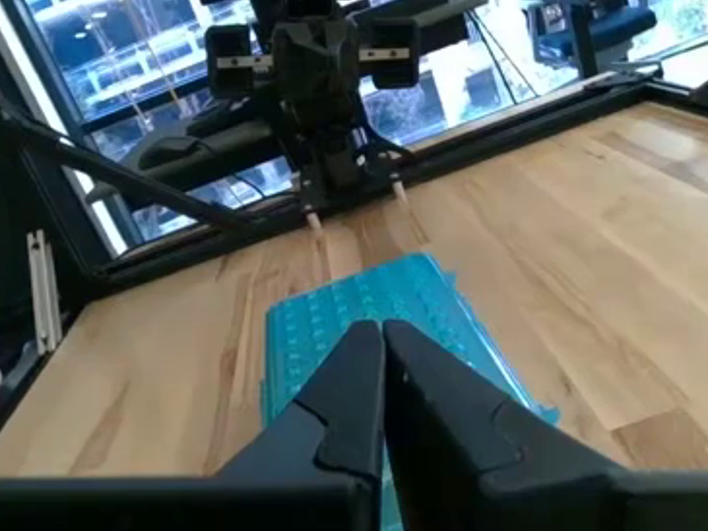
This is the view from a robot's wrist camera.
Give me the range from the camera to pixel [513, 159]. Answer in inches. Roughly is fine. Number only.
29

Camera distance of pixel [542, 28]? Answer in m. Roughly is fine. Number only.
3.32

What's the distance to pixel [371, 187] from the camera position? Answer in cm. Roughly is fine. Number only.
77

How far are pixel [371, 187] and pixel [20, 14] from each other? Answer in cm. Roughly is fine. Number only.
342

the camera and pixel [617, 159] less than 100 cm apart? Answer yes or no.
yes

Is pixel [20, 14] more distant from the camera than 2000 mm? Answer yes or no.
yes

